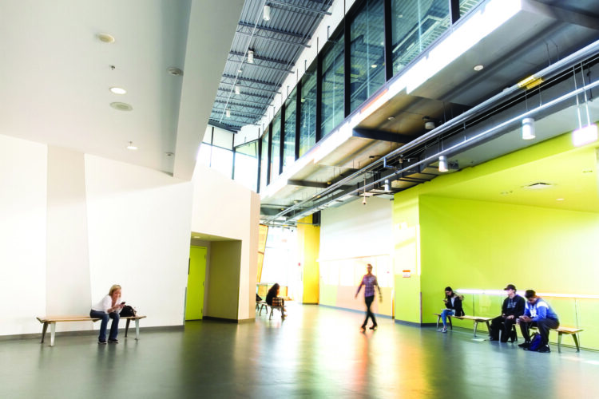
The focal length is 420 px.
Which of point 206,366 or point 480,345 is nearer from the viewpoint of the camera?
point 206,366

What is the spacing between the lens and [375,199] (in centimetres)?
1662

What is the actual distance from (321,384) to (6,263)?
597 cm

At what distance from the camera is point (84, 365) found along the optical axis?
524cm

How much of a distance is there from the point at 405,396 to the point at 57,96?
573 cm

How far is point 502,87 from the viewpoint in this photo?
285 inches

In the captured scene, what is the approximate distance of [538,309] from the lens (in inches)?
324

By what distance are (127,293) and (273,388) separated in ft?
18.2

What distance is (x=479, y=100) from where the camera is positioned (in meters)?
7.74

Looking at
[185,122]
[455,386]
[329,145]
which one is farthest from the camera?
[329,145]

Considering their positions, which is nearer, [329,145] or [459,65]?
[459,65]

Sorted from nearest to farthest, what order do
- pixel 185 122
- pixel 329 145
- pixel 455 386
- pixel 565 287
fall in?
pixel 455 386 → pixel 185 122 → pixel 329 145 → pixel 565 287

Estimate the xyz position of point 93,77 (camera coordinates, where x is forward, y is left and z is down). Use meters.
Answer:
(5.11, 2.54, -1.51)

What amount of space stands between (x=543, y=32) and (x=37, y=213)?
876 cm

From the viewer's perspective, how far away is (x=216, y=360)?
5762mm

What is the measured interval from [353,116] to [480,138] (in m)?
3.40

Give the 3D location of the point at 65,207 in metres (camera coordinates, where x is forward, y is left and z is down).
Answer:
(7.99, 4.50, 0.16)

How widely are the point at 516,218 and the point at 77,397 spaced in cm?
1284

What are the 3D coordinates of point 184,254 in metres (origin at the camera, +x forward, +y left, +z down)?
(9.73, 2.69, 1.30)

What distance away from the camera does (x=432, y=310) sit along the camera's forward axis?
1195 centimetres

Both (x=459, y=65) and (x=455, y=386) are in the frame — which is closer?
(x=455, y=386)

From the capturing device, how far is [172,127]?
6648mm

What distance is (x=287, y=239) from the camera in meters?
25.5
